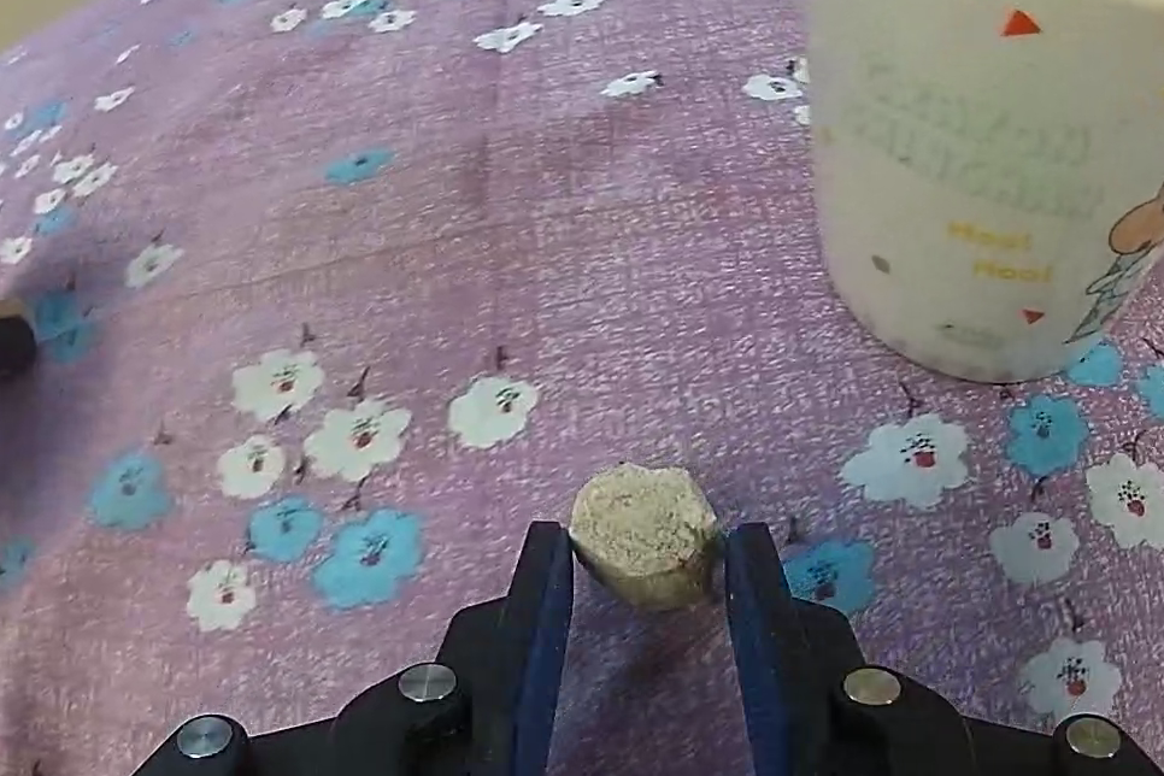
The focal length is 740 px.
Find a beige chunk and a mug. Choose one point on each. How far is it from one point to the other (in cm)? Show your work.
Beige chunk: at (642, 524), depth ~ 12.2 cm
Mug: at (1044, 34), depth ~ 8.3 cm
Difference across the image ~ 9.0 cm
Depth difference = 12.2 - 8.3 = 3.9 cm
Straight-line distance = sqrt(difference across the image**2 + depth difference**2) = sqrt(9.0**2 + 3.9**2) = 9.8 cm
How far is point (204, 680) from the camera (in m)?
0.133
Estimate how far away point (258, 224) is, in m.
0.222
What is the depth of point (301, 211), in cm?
22.2
